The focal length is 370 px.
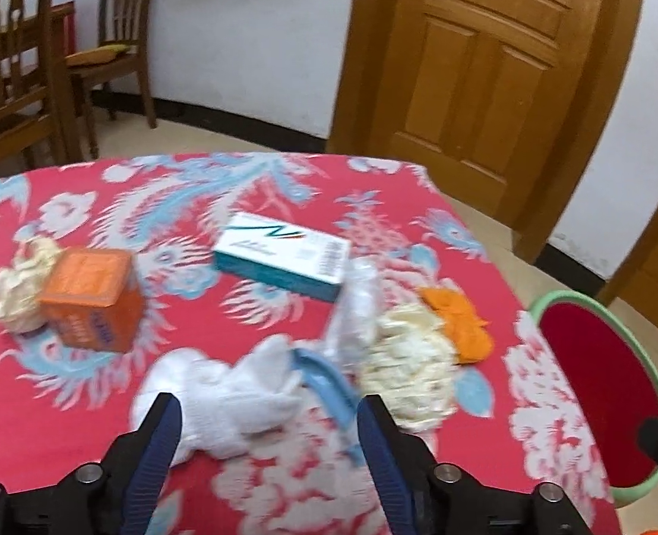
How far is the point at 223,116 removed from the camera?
1.60m

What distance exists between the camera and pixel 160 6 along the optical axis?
1299mm

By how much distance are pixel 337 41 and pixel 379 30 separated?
0.17 meters

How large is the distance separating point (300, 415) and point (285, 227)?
13.9cm

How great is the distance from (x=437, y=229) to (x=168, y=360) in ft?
0.92

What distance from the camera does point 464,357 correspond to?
22.0cm

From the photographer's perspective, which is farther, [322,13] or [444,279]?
[322,13]

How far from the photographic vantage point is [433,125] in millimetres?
1463

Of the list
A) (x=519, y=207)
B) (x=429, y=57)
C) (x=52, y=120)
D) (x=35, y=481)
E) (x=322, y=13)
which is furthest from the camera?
(x=519, y=207)

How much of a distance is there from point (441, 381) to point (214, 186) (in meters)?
0.27

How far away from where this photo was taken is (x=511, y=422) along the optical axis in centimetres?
20.9

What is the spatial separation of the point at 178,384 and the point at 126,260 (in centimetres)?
8.3

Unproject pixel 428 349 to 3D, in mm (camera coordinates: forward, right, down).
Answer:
(169, 48, 38)

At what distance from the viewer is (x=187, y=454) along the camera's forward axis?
0.14 metres

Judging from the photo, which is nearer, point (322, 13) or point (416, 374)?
point (416, 374)

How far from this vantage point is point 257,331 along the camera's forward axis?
221 mm

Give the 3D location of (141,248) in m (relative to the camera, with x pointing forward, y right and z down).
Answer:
(0.254, -0.142, -0.017)

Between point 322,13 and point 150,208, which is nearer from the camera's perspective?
point 150,208

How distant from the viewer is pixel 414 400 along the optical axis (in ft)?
0.53

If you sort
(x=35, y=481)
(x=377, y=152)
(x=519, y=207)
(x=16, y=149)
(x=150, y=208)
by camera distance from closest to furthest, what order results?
1. (x=35, y=481)
2. (x=150, y=208)
3. (x=16, y=149)
4. (x=519, y=207)
5. (x=377, y=152)

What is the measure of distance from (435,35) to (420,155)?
54.7 cm

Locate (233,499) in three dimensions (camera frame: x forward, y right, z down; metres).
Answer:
(0.145, -0.042, 0.110)

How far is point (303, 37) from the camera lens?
124.9 cm
